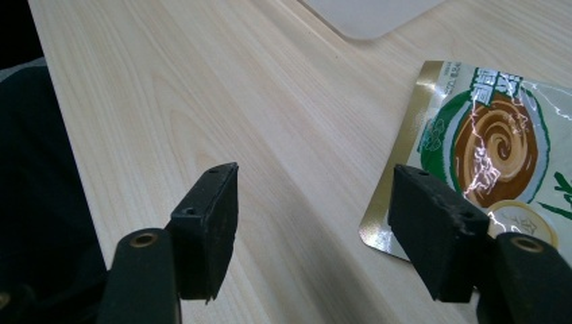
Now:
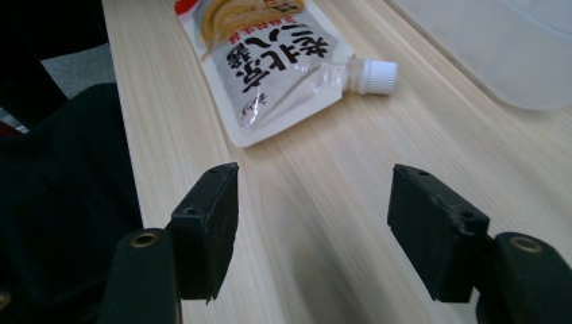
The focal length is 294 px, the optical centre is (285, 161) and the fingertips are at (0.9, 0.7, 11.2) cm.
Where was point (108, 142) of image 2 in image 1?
[42, 114]
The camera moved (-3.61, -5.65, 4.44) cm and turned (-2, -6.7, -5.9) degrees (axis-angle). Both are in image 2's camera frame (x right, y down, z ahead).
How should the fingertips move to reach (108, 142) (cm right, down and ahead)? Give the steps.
Same point in image 1: (42, 114)
Lens distortion: small
Corrected for the turn = (42, 114) rotated by (2, 6.7, 5.9) degrees = (99, 86)
Parallax in y = 86 − 142 = -56 px
Pixels from centre = 86 − 161 = -75 px
Depth = (focal length × move down − pixels from centre × move ahead) ÷ parallax = (294 × (-5.65) − (-75) × 4.44) ÷ (-56) = (-1661.1 − (-333)) ÷ (-56) = -1328.1 ÷ (-56) = 23.7 cm
Right of the camera ≈ -14.4 cm
Down from the camera ≈ -1.6 cm
From the fingertips = (right, down, depth) − fingertips = (-14.4, -1.6, 23.7) − (0.9, 0.7, 11.2) = (-15.3, -2.3, 12.5) cm
Is that point where the fingertips would close? no
